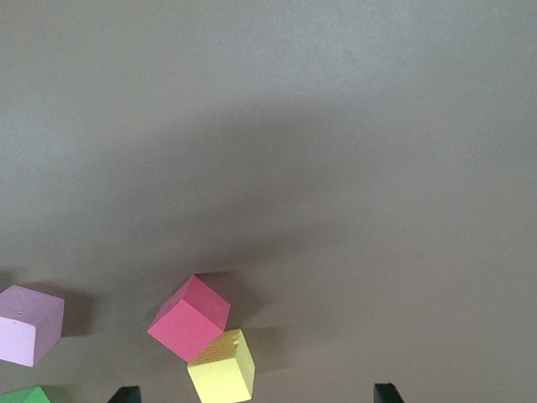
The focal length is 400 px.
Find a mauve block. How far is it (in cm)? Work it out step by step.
Position in the image: (20, 322)
Edge pixels: (10, 360), (28, 289)
Size in pixels = sqrt((28 - 10)**2 + (360 - 289)**2) = 73 px
True size ~ 8.2 cm
Depth = focal length * true size / size in pixels = 400 * 8.2 / 73 = 44.9 cm
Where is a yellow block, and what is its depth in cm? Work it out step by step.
Position in the image: (222, 371)
Edge pixels: (193, 381), (252, 359)
Size in pixels = sqrt((252 - 193)**2 + (381 - 359)**2) = 63 px
True size ~ 7.6 cm
Depth = focal length * true size / size in pixels = 400 * 7.6 / 63 = 48.3 cm
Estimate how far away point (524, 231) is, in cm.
43.7
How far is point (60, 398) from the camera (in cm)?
54.1
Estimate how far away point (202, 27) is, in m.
0.368
